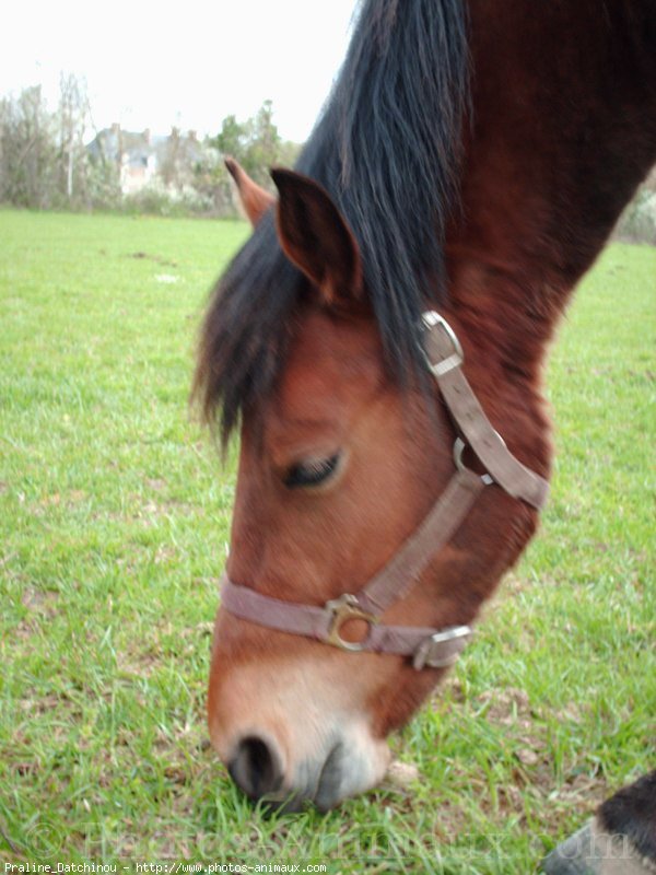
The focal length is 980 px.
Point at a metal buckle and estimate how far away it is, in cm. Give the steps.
Pixel: (452, 336)
Opposite edges: (433, 310), (448, 371)
Apparent span = sqrt((448 - 433)^2 + (371 - 310)^2) = 63 px
True span: about 5.8 cm
Distance = focal length * true span / apparent span = 980 * 5.8 / 63 = 90.2 cm
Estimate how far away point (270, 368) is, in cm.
90.0
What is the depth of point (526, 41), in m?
0.91
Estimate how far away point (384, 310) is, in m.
0.88
